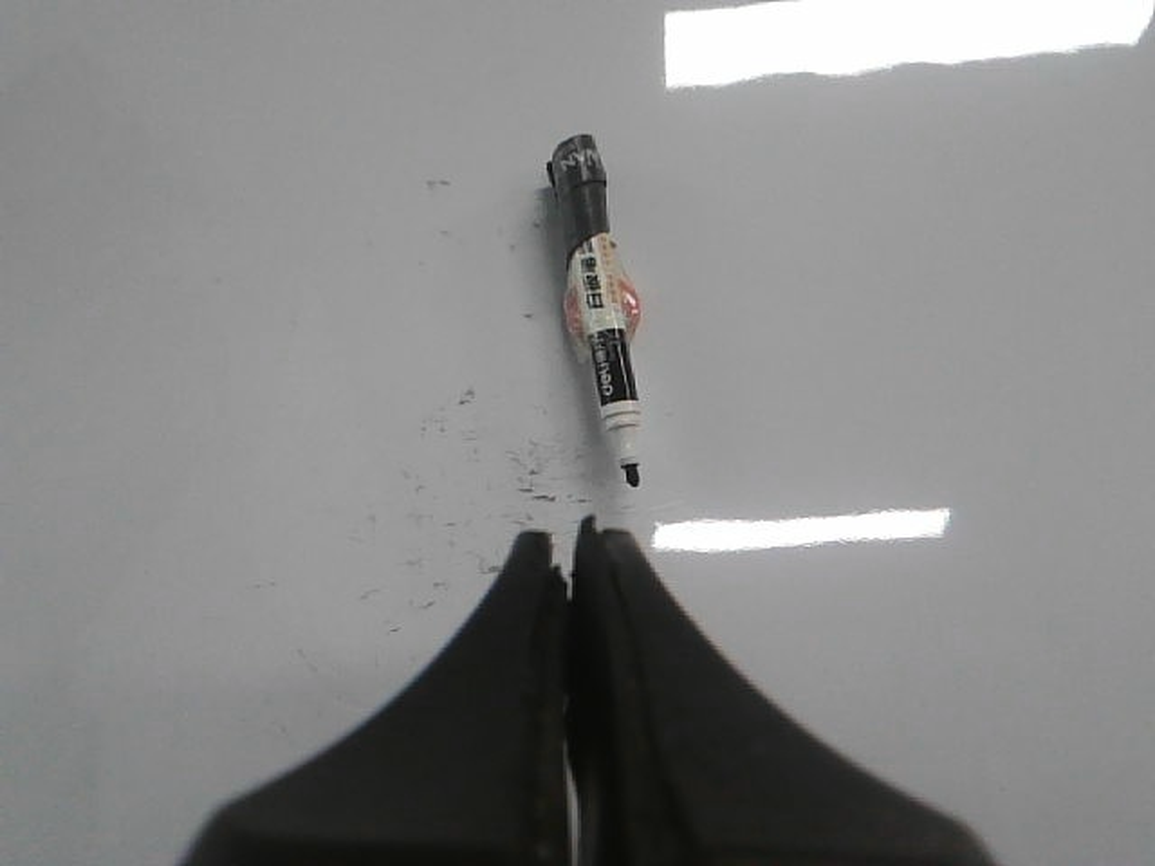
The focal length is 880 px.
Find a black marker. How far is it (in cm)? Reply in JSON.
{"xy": [600, 293], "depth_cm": 32.9}
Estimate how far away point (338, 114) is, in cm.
37.5
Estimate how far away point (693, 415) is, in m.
0.35
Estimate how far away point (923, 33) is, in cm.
37.9
